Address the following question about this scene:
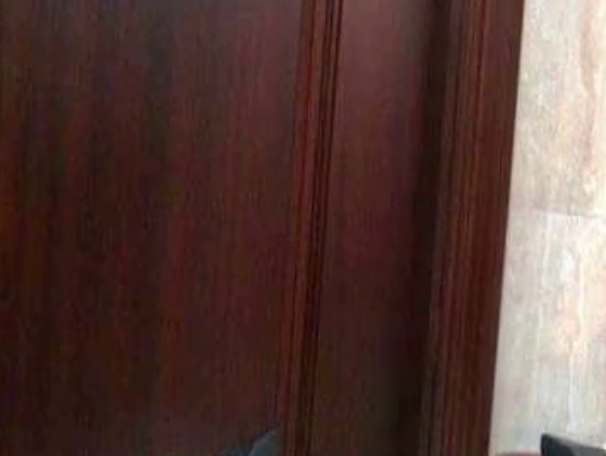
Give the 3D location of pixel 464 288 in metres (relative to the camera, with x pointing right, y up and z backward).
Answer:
(0.176, -0.049, -0.581)

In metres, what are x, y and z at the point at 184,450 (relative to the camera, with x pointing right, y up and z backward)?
(-0.141, -0.203, -0.692)

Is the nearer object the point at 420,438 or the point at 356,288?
the point at 420,438

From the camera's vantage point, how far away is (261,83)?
2.267ft

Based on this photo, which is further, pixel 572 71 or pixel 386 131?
pixel 386 131

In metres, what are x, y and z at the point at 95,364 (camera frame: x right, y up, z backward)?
(-0.241, -0.121, -0.691)

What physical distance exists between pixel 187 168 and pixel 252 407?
9.05 inches

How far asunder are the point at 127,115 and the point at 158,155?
0.157 feet

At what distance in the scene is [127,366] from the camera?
69.1 cm

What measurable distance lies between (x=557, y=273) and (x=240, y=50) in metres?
0.42

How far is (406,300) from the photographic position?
0.69 meters

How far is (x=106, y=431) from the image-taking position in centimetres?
69.2

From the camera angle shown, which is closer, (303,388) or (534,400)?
(534,400)

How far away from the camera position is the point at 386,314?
691 millimetres

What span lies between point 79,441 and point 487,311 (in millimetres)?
490

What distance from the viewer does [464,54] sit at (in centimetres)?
58.7

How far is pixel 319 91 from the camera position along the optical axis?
0.69m

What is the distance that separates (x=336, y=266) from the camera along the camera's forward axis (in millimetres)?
692

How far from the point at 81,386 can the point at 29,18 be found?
32.1 cm

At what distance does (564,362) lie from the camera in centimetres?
59.2

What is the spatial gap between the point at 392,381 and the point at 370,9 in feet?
1.15
